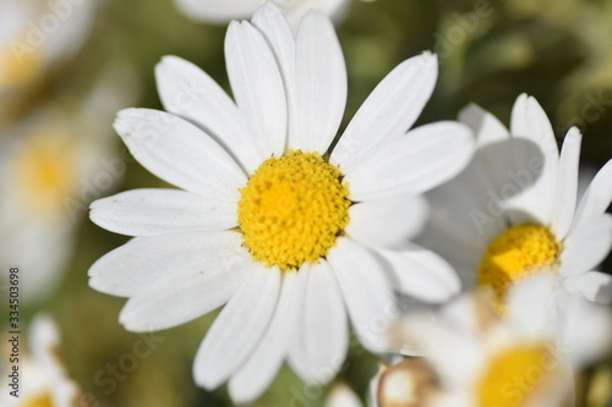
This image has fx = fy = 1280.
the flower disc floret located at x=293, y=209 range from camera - 13.2 centimeters
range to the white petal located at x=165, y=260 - 13.6 centimeters
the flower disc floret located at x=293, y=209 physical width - 1.2 centimeters
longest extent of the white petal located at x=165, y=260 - 1.6 centimeters
